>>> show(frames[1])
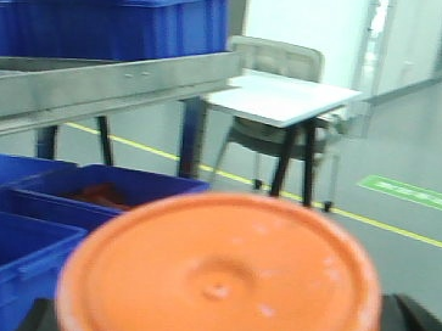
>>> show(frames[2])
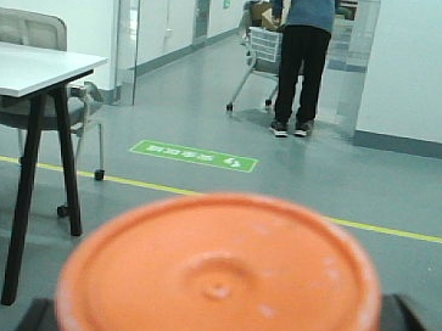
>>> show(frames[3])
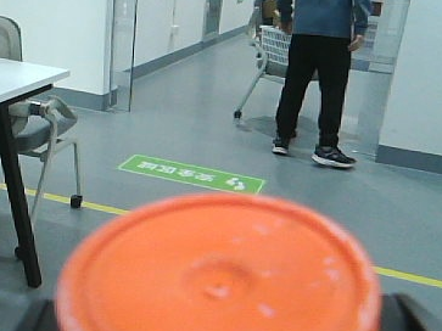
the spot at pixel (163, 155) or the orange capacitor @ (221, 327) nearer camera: the orange capacitor @ (221, 327)
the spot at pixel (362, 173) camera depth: 3.502 m
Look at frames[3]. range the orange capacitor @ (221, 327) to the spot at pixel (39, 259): 2.218 m
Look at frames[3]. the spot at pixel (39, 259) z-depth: 2.170 m
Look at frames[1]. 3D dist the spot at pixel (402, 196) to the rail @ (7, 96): 4.502 m
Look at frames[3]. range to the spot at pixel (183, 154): 3.480 m
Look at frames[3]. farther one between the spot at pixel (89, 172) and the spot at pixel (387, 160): the spot at pixel (387, 160)
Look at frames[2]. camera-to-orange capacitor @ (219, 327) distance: 0.075 m
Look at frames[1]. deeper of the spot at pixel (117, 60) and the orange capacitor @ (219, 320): the spot at pixel (117, 60)
